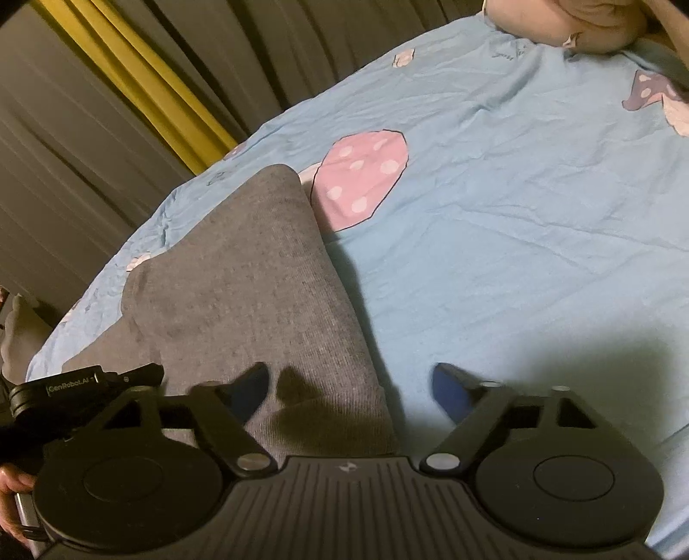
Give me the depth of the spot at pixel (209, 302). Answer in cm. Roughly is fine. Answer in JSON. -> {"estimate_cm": 23}
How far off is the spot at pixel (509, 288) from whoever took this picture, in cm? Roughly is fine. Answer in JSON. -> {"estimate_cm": 16}
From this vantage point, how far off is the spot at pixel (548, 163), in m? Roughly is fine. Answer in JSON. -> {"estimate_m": 0.18}
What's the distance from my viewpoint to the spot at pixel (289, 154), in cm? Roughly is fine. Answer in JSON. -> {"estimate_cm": 38}
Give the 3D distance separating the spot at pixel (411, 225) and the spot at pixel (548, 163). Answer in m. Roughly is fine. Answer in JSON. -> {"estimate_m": 0.11}
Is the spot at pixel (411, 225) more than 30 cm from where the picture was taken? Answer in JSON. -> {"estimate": false}
